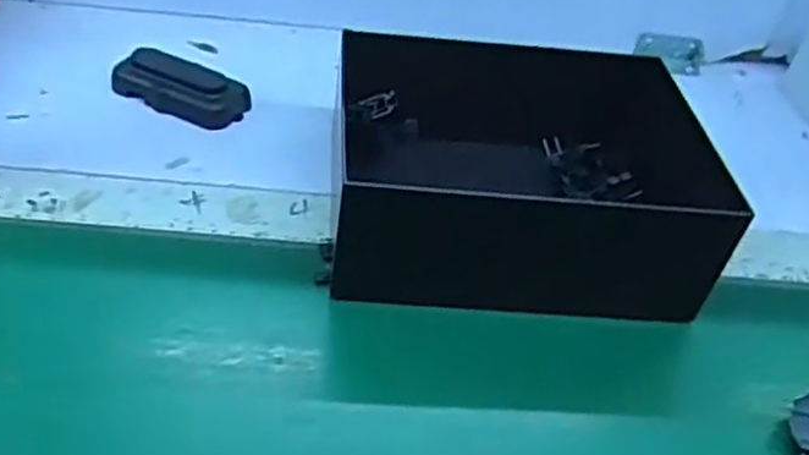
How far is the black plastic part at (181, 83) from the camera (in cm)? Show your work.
Edge pixels: (115, 64), (246, 113)
Physical size ≈ 10.7 cm
Size in pixels = √((246 - 115)² + (113 - 64)²) = 140 px
Focal length ≈ 800 px
Depth = focal length · physical size / size in pixels = 800 · 10.7 / 140 = 61.1 cm
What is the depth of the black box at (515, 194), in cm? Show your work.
Edge pixels: (340, 183), (753, 214)
Physical size ≈ 27.6 cm
Size in pixels = √((753 - 340)² + (214 - 183)²) = 414 px
Depth = focal length · physical size / size in pixels = 800 · 27.6 / 414 = 53.3 cm
